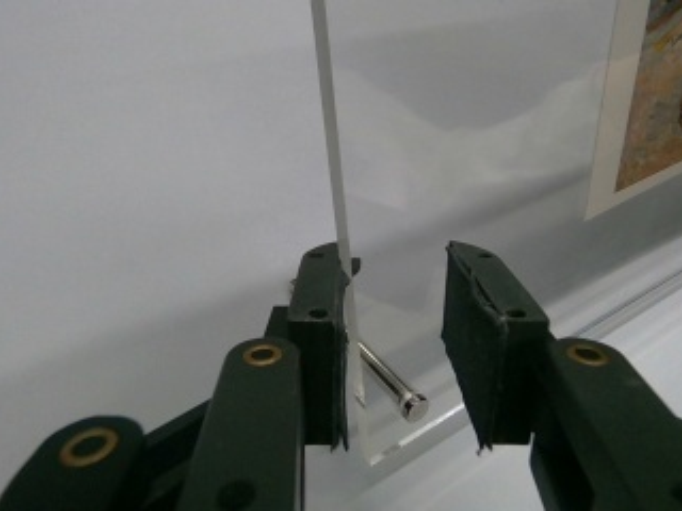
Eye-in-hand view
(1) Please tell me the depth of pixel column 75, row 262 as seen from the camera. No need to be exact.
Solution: 16cm.
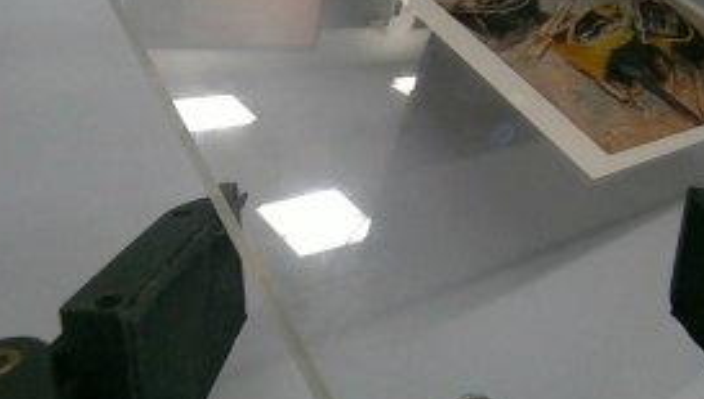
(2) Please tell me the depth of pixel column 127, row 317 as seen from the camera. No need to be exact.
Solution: 6cm.
